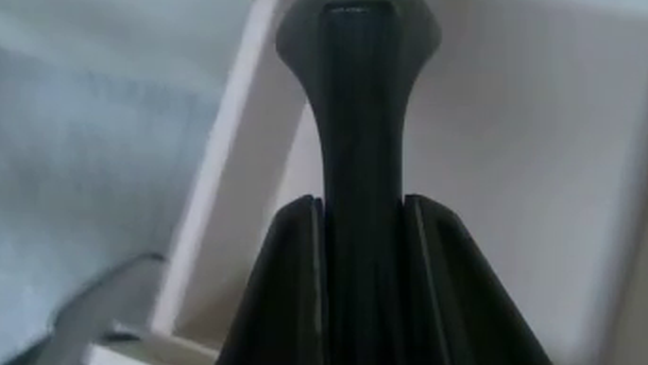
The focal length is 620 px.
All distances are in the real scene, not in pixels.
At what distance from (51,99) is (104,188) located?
195mm

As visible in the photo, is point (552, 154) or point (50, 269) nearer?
point (552, 154)

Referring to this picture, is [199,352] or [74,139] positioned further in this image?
[74,139]

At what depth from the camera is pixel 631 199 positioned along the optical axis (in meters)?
0.52

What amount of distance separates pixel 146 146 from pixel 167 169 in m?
0.06

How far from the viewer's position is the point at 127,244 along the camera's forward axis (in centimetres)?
101.2

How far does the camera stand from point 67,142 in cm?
106.9

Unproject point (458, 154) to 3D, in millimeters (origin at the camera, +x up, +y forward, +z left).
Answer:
(25, 571, -123)

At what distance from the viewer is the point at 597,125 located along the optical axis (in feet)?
1.78

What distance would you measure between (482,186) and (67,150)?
77.7cm

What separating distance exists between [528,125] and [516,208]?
7.6cm

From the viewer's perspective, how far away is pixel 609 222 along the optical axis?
527 millimetres

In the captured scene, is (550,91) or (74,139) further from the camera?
(74,139)

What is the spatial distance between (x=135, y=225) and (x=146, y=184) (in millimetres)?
71

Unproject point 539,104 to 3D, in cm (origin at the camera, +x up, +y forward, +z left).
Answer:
(6.9, 56.0, -19.2)

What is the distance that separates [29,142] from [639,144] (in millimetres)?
964

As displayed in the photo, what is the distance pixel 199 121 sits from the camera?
1019 mm

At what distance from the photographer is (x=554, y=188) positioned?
545 mm

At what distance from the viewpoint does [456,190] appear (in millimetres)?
565

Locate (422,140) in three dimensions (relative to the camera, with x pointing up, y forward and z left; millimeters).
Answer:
(38, 583, -91)

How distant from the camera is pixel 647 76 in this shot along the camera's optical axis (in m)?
0.54
